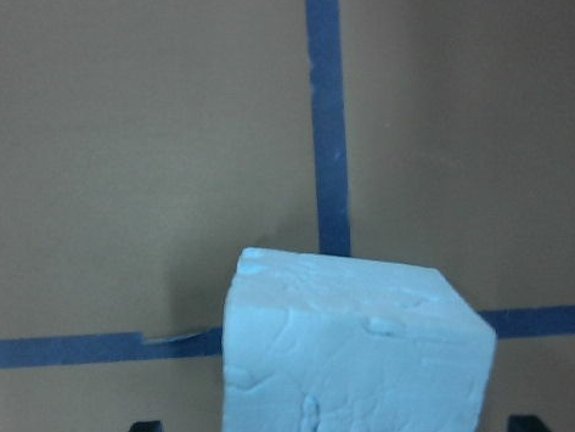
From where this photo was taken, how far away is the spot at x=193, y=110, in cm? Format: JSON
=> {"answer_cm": 17.2}
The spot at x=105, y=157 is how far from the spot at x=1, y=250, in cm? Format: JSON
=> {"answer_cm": 4.6}
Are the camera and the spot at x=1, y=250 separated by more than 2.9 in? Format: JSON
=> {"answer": true}
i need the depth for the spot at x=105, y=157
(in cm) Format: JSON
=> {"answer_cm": 17.4}
